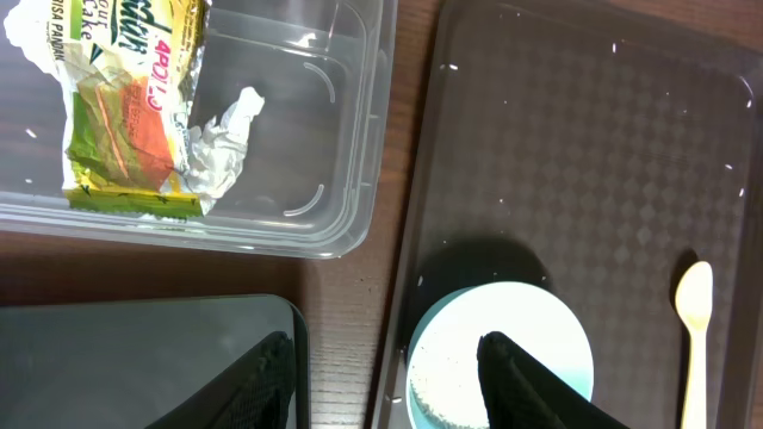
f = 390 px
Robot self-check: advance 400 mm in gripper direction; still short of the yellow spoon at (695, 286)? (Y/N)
N.

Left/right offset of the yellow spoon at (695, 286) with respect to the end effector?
For the yellow spoon at (695, 286): 24.4 cm right.

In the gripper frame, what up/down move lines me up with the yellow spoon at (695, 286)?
The gripper should go 11.0 cm down.

